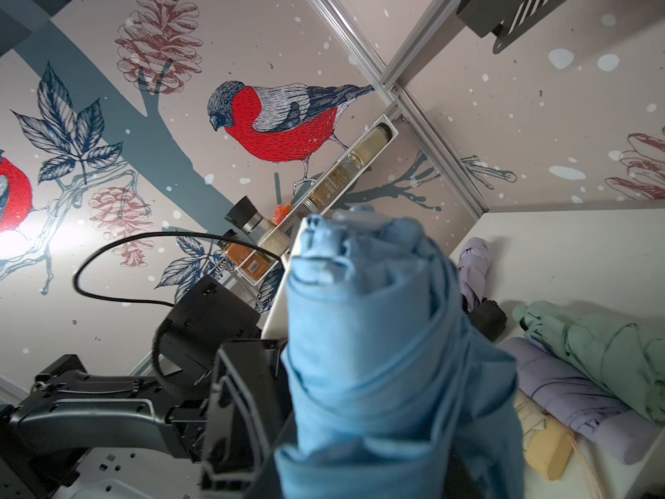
the spot at pixel (x=108, y=400) distance from lens	290 mm
closest to lens, the spot at pixel (x=231, y=302) or the spot at pixel (x=607, y=150)	the spot at pixel (x=231, y=302)
depth of the spot at pixel (x=493, y=316)	419 mm
depth to the spot at pixel (x=402, y=72)	647 mm
depth reading for the spot at pixel (x=199, y=83)	658 mm
the spot at pixel (x=498, y=176) range from camera	654 mm
distance the spot at pixel (x=498, y=176) to the spot at pixel (x=231, y=302)	676 mm
